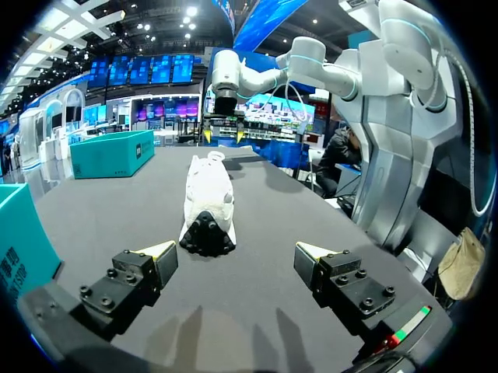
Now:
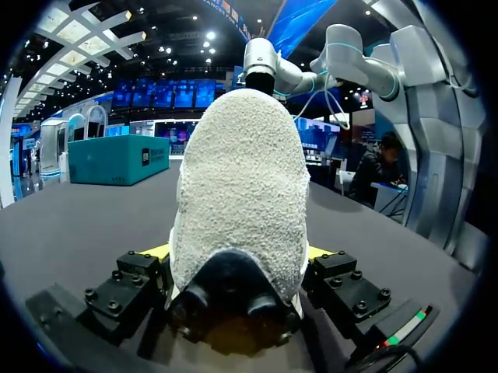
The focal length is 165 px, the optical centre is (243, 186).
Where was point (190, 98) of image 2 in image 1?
[167, 72]
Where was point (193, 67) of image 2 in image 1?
[171, 42]
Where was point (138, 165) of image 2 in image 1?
[134, 159]
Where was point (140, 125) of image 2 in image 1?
[116, 103]
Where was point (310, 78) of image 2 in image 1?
[273, 78]
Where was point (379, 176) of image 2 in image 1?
[345, 157]
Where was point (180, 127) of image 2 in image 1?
[156, 103]
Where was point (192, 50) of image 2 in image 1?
[172, 24]
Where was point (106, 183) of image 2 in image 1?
[110, 175]
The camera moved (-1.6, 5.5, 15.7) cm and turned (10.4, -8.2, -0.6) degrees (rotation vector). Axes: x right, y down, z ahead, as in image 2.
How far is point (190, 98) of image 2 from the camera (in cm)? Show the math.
Match in image 1: (167, 72)
Lens distortion: too large to triangulate
Estimated depth ~ 464.3 cm
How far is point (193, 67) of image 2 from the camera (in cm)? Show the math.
Match in image 1: (171, 42)
Lens distortion: too large to triangulate
Estimated depth ~ 429.8 cm
